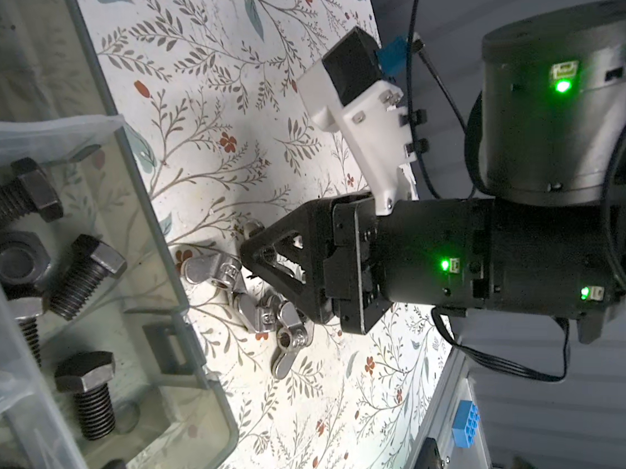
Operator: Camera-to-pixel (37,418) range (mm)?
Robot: 122 mm
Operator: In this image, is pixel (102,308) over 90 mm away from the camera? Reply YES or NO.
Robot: YES
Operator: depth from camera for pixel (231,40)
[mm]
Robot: 292 mm
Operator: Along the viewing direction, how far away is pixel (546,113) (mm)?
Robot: 142 mm
